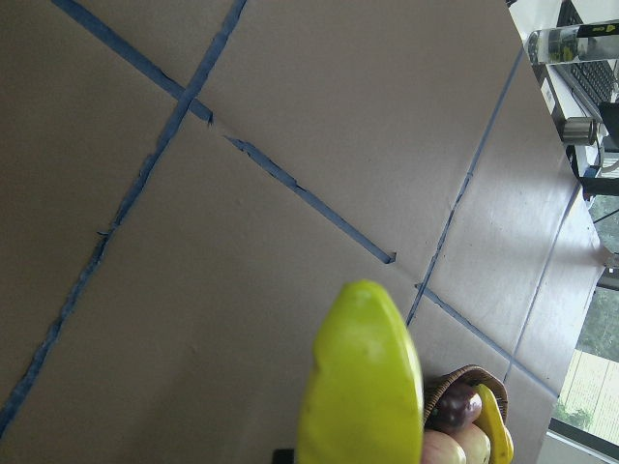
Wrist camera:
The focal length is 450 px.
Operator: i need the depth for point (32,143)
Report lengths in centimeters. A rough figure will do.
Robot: 26
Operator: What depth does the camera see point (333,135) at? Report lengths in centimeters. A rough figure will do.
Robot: 43
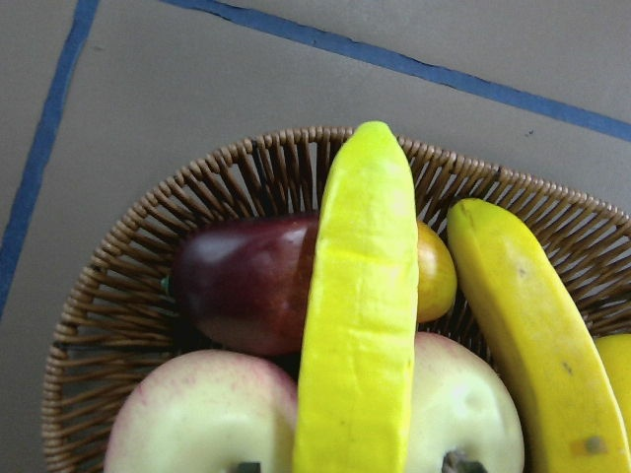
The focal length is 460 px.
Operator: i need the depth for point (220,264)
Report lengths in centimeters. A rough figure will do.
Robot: 17
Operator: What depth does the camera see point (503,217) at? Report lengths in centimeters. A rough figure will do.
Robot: 19
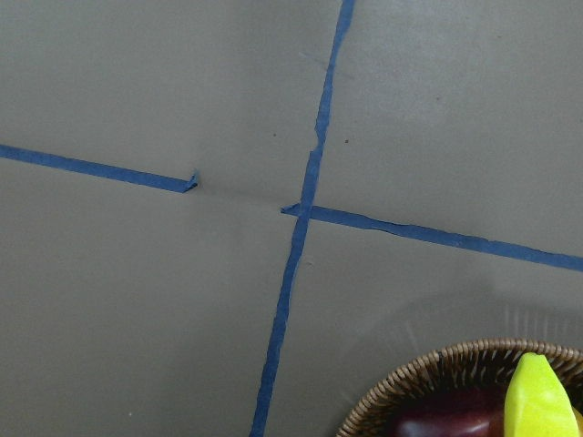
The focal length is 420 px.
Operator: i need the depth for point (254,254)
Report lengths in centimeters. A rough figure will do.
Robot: 31
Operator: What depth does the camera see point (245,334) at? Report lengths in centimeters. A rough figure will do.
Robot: 31
